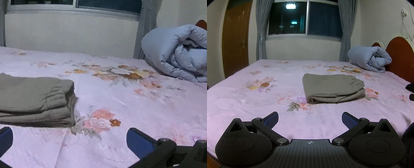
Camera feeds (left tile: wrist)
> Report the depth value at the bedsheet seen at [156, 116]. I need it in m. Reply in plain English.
The depth is 0.50 metres.
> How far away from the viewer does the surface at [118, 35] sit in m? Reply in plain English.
It's 1.94 metres away.
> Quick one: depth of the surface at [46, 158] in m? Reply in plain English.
0.28 metres.
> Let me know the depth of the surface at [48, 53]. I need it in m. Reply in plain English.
1.31 metres, roughly.
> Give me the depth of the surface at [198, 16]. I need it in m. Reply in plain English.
I'd say 1.44 metres.
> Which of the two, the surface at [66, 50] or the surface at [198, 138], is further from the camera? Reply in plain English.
The surface at [66, 50].
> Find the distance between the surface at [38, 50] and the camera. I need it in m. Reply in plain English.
Around 1.87 metres.
